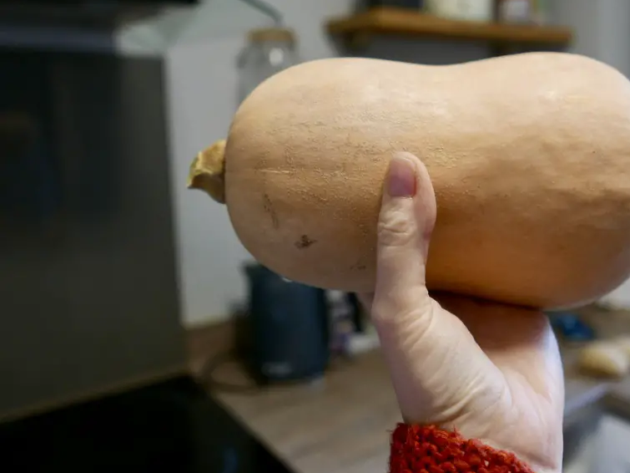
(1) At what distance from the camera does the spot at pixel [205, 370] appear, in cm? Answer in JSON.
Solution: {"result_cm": 134}
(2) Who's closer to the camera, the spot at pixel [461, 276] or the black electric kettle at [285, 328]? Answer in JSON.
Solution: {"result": "spot at pixel [461, 276]"}
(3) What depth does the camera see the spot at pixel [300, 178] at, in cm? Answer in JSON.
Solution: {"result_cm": 71}
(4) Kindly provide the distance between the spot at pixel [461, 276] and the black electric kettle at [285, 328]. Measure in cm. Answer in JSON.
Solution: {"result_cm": 61}
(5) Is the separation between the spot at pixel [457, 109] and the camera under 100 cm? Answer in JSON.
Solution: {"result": true}
